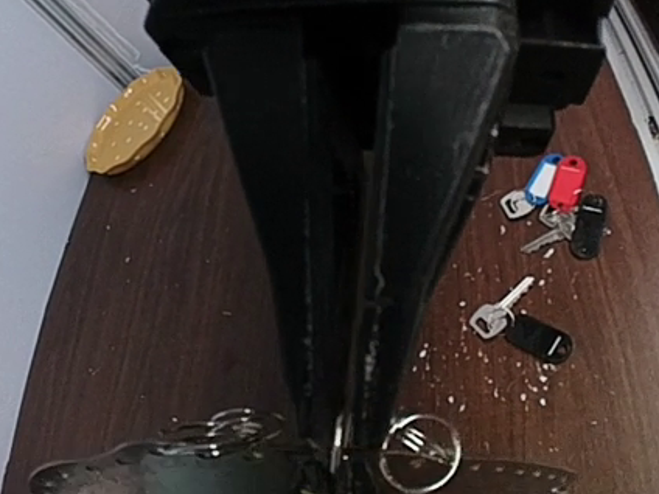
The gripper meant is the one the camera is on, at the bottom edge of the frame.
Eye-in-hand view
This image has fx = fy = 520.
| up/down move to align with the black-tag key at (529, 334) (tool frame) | 12 cm down |
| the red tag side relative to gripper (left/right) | Right |
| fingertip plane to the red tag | 28 cm |
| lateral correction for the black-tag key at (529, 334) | 13 cm to the right |
